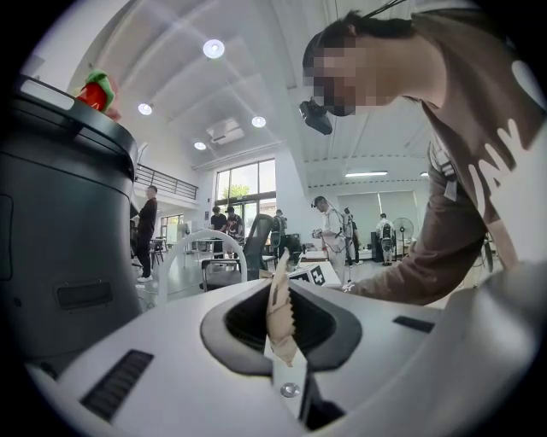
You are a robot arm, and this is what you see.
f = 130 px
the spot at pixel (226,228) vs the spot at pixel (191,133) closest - the spot at pixel (226,228)
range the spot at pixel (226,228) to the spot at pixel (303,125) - 3.06 m
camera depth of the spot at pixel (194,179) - 6.25 m
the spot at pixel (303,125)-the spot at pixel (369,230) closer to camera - the spot at pixel (303,125)
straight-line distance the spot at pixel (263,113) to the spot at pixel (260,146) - 1.37 m
